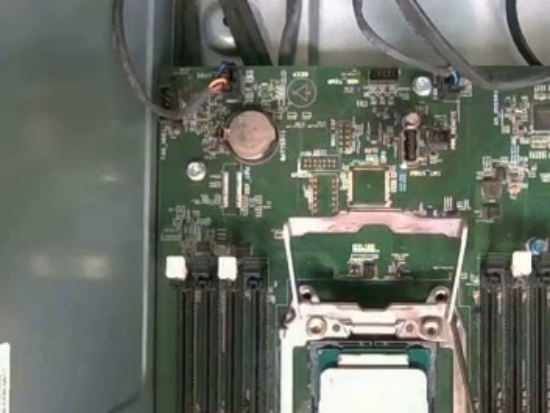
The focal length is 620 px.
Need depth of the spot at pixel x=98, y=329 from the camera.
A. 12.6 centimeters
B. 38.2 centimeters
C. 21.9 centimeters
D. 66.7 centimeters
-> C
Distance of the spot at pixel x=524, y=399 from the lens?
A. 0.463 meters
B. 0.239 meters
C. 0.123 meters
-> B
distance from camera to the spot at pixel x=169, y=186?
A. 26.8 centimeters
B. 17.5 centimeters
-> A
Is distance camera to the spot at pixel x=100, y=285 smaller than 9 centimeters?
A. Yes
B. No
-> B
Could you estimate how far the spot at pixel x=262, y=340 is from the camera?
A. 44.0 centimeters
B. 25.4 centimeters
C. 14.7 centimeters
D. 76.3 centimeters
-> B
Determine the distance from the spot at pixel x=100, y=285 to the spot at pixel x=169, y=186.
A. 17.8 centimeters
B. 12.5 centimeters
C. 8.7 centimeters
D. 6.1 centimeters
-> D
